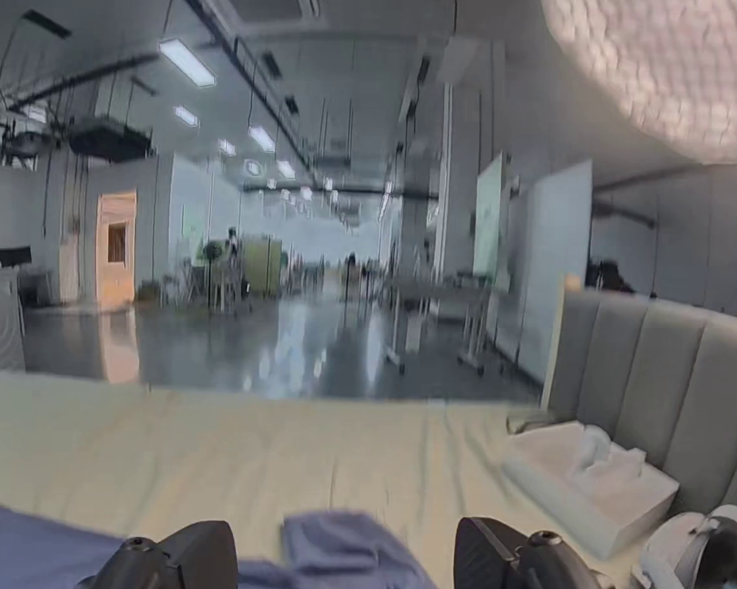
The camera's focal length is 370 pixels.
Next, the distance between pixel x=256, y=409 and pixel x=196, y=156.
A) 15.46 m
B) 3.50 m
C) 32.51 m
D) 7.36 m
D
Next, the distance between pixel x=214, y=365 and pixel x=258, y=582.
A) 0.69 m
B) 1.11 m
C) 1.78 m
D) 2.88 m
D
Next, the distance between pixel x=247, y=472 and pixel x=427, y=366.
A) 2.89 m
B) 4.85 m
A
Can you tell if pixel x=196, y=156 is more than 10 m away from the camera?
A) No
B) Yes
A
